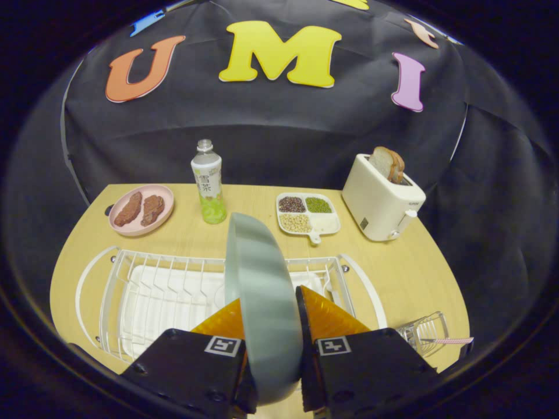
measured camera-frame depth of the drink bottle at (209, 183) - 0.365 m
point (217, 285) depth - 0.307 m
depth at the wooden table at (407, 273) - 0.348 m
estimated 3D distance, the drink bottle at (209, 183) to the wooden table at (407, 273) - 0.511 m
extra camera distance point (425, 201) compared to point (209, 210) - 0.350 m
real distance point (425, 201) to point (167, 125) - 1.188 m
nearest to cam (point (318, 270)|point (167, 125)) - point (318, 270)
